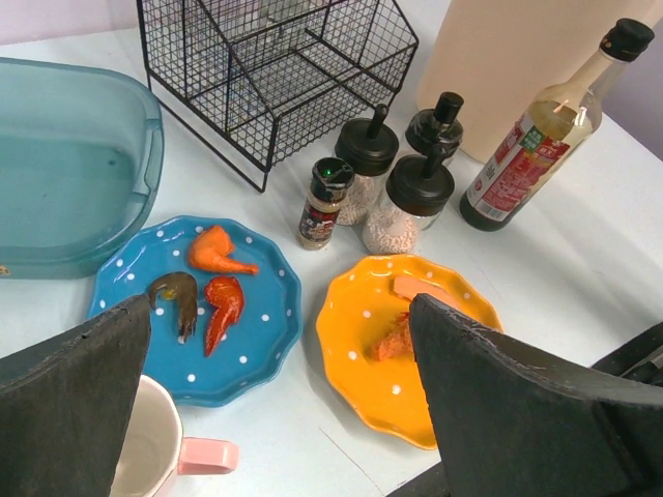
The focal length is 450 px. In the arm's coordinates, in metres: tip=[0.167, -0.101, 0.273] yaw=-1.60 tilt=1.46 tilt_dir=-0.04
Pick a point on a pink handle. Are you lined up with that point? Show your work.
Pink handle: pixel (209, 456)
Where the gripper would land if lowered straight down: (239, 451)
Offset right in the picture ≈ -0.022 m
Offset up in the picture ≈ -0.020 m
Picture right, in the arm's axes = (cos(yaw), sin(yaw)) = (cos(-1.60), sin(-1.60)) = (-0.029, -1.000)
Picture up, in the arm's axes = (-sin(yaw), cos(yaw)) = (1.000, -0.029)
Move = offset right · picture right + offset up · picture up = -0.022 · (-0.029, -1.000) + (-0.020) · (1.000, -0.029) = (-0.019, 0.023) m
Goal = tip + move = (0.167, -0.101) + (-0.019, 0.023) = (0.148, -0.078) m
Length of the move = √((-0.019)² + 0.023²) = 0.030 m
Lined up (within 0.02 m)? 0.030 ≥ 0.02, so no
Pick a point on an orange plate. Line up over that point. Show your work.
Orange plate: pixel (370, 385)
Where the gripper would land if lowered straight down: (239, 451)
Offset right in the picture ≈ 0.117 m
Offset up in the picture ≈ 0.058 m
Picture right, in the arm's axes = (cos(yaw), sin(yaw)) = (cos(-1.60), sin(-1.60)) = (-0.029, -1.000)
Picture up, in the arm's axes = (-sin(yaw), cos(yaw)) = (1.000, -0.029)
Move = offset right · picture right + offset up · picture up = 0.117 · (-0.029, -1.000) + 0.058 · (1.000, -0.029) = (0.055, -0.119) m
Goal = tip + move = (0.167, -0.101) + (0.055, -0.119) = (0.222, -0.220) m
Length of the move = √(0.055² + (-0.119)²) = 0.131 m
Lined up before the move (within 0.02 m)? 0.131 ≥ 0.02, so no
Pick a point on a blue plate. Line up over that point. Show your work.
Blue plate: pixel (204, 302)
Where the gripper would land if lowered straight down: (239, 451)
Offset right in the picture ≈ -0.041 m
Offset up in the picture ≈ 0.132 m
Picture right, in the arm's axes = (cos(yaw), sin(yaw)) = (cos(-1.60), sin(-1.60)) = (-0.029, -1.000)
Picture up, in the arm's axes = (-sin(yaw), cos(yaw)) = (1.000, -0.029)
Move = offset right · picture right + offset up · picture up = -0.041 · (-0.029, -1.000) + 0.132 · (1.000, -0.029) = (0.133, 0.037) m
Goal = tip + move = (0.167, -0.101) + (0.133, 0.037) = (0.300, -0.064) m
Length of the move = √(0.133² + 0.037²) = 0.138 m
Lined up before the move (within 0.02 m)? 0.138 ≥ 0.02, so no
